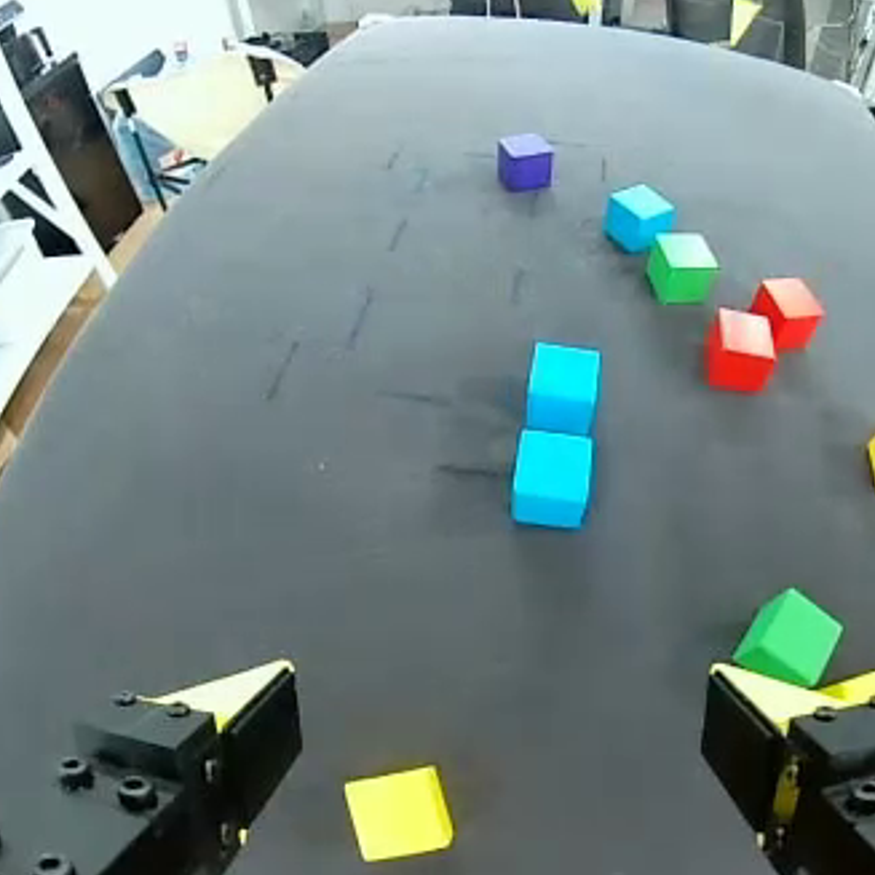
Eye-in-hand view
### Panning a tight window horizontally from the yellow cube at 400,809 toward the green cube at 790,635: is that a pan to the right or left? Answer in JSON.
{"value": "right"}

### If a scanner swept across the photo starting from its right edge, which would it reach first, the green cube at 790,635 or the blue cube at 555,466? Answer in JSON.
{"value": "the green cube"}

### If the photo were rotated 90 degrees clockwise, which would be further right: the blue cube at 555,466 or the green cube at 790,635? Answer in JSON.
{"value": "the blue cube"}

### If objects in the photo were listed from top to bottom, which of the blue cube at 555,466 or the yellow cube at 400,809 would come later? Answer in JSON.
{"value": "the yellow cube"}

